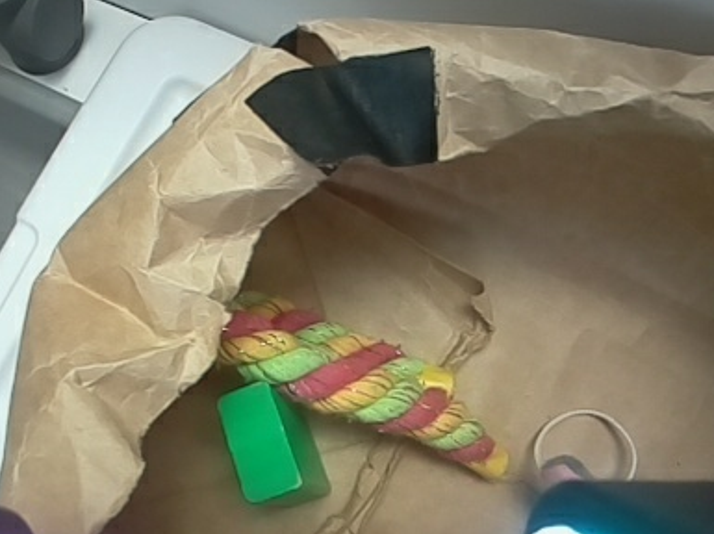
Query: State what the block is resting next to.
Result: Next to the twisted rope item
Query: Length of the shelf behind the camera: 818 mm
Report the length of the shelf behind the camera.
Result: 818 mm
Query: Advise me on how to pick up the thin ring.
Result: Pinch its rim gently with the fingertips and lift it slowly so that it doesn't bend or slip.
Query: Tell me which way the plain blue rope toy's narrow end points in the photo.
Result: The twisted rope item isn't plain blue but pink, yellow and green, and its narrow end points toward the lower right.
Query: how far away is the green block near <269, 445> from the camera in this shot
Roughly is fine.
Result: Approximately 15 cm.
